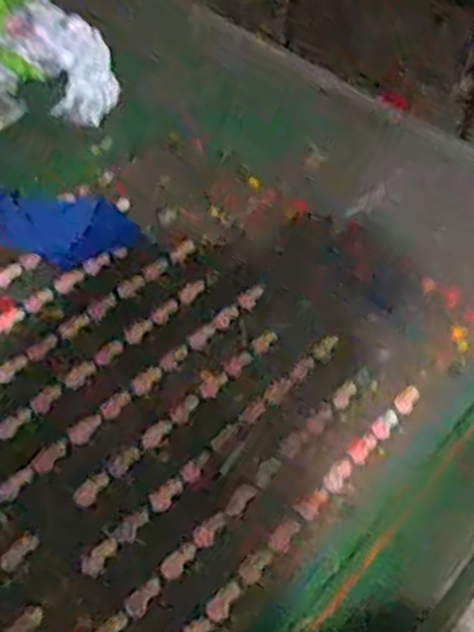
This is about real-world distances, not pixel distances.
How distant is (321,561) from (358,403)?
175 mm

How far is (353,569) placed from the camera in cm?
64.7

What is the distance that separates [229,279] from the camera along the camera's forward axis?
2.875ft

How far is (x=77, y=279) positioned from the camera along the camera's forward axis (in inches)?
34.43

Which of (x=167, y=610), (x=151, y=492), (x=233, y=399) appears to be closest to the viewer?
(x=167, y=610)

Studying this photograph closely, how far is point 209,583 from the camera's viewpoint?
2.112 ft

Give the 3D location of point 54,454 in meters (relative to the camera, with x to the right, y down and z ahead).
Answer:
(-0.163, 0.126, 0.729)

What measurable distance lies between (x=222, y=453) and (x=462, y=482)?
0.23 m

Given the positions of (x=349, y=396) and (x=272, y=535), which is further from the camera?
(x=349, y=396)

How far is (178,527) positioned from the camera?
2.230 ft

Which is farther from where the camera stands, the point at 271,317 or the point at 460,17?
the point at 460,17

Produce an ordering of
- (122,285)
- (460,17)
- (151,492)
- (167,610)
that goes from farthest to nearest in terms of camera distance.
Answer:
1. (460,17)
2. (122,285)
3. (151,492)
4. (167,610)

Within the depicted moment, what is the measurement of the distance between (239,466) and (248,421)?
2.03 inches

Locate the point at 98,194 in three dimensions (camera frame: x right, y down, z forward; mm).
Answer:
(-164, -144, 977)

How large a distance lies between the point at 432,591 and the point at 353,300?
1.113ft

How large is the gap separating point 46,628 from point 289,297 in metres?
0.41

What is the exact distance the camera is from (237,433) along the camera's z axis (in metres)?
0.75

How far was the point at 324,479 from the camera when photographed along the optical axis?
0.71m

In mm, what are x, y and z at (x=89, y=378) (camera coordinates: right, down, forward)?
(-142, 61, 784)

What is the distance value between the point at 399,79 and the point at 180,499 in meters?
2.07

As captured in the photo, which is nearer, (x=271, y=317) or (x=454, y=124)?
(x=271, y=317)

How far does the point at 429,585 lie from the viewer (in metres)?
0.66

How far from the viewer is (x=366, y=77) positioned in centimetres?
258.2
